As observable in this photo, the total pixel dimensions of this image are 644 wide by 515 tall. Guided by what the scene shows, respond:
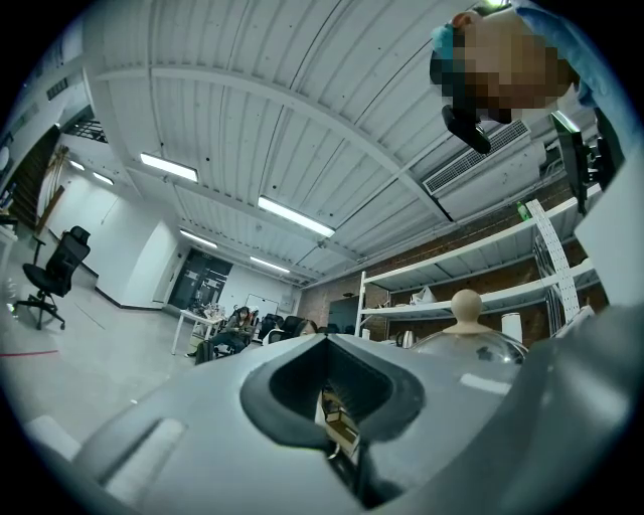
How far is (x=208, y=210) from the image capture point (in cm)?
288.0

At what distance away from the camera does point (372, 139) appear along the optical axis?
122.8cm

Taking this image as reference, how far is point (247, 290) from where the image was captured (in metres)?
4.327

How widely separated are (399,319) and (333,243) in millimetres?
1900

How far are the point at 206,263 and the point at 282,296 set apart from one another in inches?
103.59

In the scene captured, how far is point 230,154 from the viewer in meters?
1.611

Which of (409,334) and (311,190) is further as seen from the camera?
(311,190)

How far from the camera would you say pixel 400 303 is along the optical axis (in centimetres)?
204.3

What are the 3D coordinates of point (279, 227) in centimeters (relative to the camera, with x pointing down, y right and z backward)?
(-58.2, -83.9, -267.1)

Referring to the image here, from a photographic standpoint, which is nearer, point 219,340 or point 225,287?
point 219,340

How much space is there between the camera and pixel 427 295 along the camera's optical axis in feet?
4.692

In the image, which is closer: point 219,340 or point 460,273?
point 460,273

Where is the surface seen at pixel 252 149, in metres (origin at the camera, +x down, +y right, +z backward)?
(-1.380, -0.913, -1.543)

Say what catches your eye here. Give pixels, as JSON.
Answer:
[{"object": "kettle lid", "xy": [474, 347]}]

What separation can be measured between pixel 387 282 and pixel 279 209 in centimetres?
172.7

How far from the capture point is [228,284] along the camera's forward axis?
4104 mm

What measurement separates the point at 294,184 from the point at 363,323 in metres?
2.108

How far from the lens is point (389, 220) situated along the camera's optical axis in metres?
2.250
